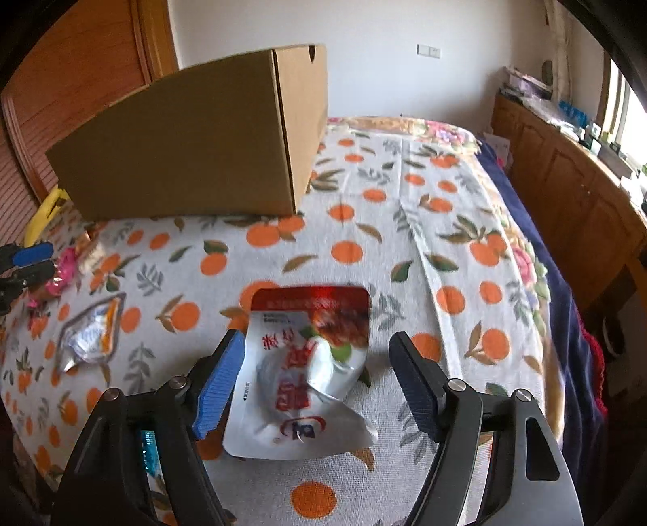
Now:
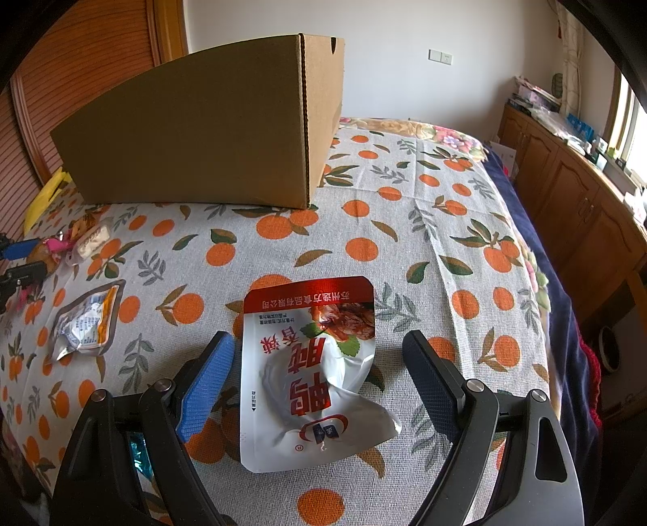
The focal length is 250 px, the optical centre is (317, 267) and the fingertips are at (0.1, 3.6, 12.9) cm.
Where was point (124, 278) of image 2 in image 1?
[125, 291]
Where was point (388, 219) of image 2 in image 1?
[373, 221]
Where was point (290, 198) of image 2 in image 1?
[276, 207]
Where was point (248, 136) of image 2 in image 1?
[233, 152]
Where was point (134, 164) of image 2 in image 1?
[128, 182]
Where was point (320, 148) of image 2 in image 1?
[305, 156]
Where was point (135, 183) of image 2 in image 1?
[130, 200]
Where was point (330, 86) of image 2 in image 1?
[311, 94]
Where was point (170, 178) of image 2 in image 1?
[163, 194]
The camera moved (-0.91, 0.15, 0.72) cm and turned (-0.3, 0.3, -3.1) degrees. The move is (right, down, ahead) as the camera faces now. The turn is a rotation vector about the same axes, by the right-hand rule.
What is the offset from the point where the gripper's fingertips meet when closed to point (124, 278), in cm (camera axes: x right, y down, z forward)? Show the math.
Match in image 1: (125, 291)
Lens distortion: too large to triangulate
Estimated depth ≈ 14.2 cm
Right of the camera ≈ -14.1 cm
Down from the camera ≈ 0.8 cm
Offset = (right, down, depth) − fingertips = (-14.1, 0.8, 14.2) − (0.1, 3.6, 12.9) = (-14.2, -2.8, 1.3) cm
If I closed now, would that point be between the fingertips? no
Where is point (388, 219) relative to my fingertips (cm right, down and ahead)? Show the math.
Match in image 1: (373, 221)
Lens distortion: too large to triangulate
Estimated depth ≈ 17.3 cm
Right of the camera ≈ 5.1 cm
Down from the camera ≈ -3.5 cm
Offset = (right, down, depth) − fingertips = (5.1, -3.5, 17.3) − (0.1, 3.6, 12.9) = (5.0, -7.1, 4.4) cm
If I closed now, would that point be between the fingertips? no
